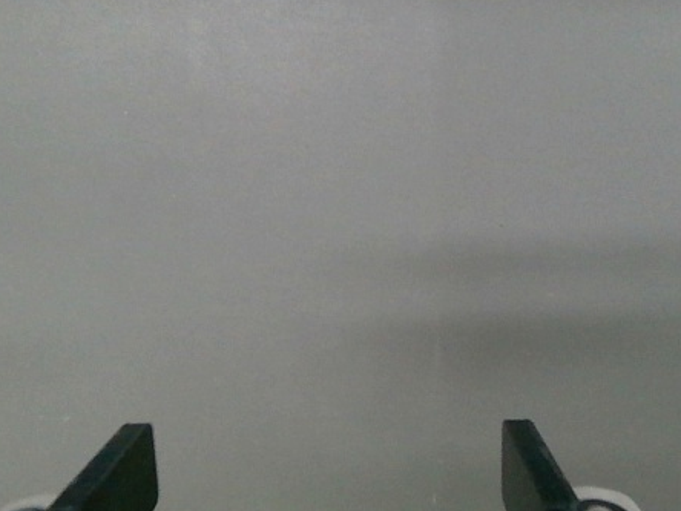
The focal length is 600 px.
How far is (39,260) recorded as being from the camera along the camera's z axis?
23.14 inches

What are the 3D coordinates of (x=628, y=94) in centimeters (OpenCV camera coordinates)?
(25.9, -14.5, 51.8)

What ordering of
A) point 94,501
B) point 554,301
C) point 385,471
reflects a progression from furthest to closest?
point 385,471, point 554,301, point 94,501

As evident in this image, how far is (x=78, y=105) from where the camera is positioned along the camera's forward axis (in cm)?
55.0

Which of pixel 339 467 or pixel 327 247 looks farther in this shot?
pixel 339 467

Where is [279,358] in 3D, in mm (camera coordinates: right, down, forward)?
(-59, 101, 596)

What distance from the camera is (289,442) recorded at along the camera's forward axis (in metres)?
0.618

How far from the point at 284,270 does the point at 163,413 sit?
0.198m

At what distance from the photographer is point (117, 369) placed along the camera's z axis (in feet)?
2.000

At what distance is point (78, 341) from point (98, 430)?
98mm

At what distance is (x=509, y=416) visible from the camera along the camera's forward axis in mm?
597

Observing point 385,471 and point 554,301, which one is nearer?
point 554,301

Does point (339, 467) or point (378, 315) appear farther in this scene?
point (339, 467)

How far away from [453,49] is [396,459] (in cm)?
40.6

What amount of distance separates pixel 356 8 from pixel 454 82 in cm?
10.8

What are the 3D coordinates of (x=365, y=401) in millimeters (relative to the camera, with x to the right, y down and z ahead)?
(26, 146, 602)

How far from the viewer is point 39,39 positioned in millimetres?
539

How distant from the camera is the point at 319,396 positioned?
0.604 meters

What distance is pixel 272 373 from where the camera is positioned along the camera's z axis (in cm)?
60.1

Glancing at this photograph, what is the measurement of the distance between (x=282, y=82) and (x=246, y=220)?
0.132 meters

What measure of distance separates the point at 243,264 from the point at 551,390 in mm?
329

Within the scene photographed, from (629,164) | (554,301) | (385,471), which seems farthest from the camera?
(385,471)

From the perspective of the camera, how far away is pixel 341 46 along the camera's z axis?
1.719 ft
